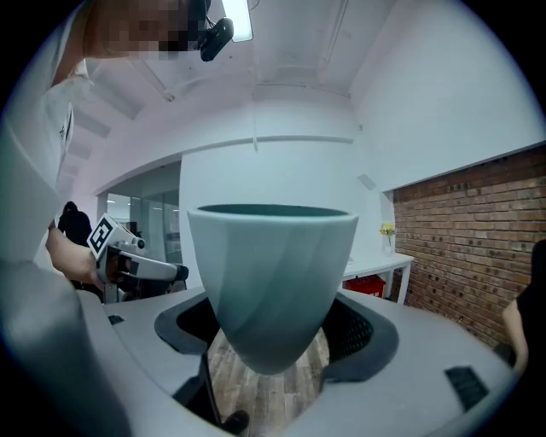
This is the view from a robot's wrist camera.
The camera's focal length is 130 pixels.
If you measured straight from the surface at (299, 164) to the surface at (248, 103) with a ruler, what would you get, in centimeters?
That's roughly 112.2 centimeters.

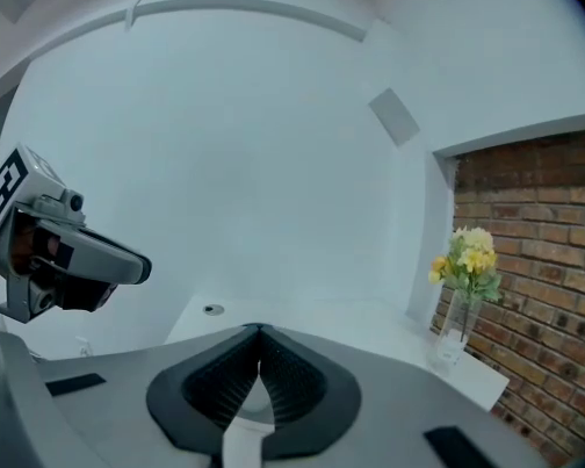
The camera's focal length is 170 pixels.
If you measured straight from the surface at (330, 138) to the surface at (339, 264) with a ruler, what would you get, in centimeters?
That's roughly 49.5 centimeters.

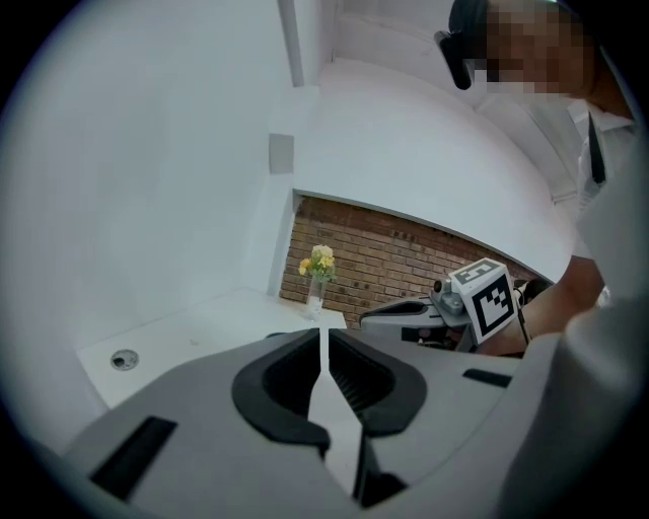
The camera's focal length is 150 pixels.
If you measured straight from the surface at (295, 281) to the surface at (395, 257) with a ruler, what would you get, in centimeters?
That's roughly 72.5 centimeters.

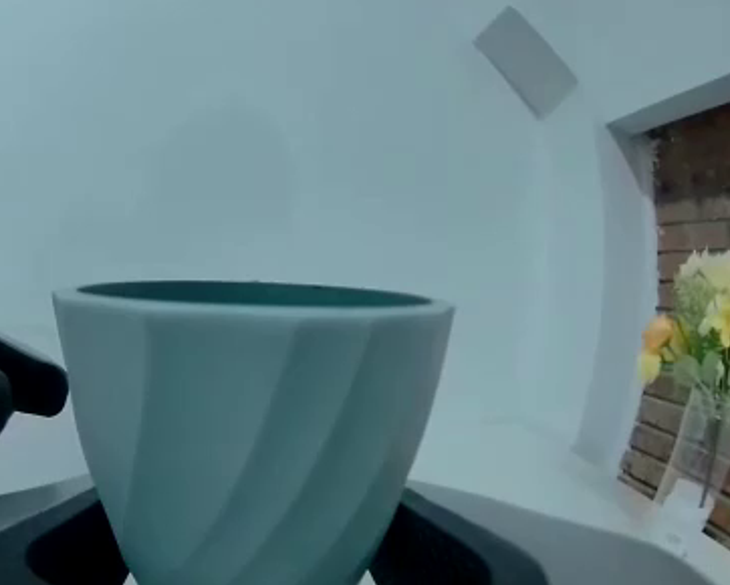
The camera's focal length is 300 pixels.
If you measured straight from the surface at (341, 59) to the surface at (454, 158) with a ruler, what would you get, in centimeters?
That's roughly 29.9 centimeters.

